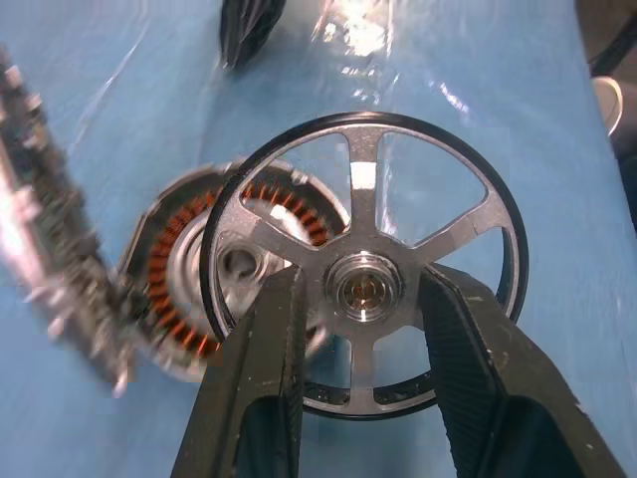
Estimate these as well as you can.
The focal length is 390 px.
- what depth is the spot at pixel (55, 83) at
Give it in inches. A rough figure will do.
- Roughly 9 inches from the viewpoint.
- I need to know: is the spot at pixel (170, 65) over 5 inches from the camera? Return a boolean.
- True
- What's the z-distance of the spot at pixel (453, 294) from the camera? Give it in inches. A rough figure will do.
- Looks like 3 inches.
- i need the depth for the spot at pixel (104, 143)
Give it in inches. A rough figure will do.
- Its depth is about 9 inches.
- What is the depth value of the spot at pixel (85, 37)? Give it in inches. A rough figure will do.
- The depth is 10 inches.
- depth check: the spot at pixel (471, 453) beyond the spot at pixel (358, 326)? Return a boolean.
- False
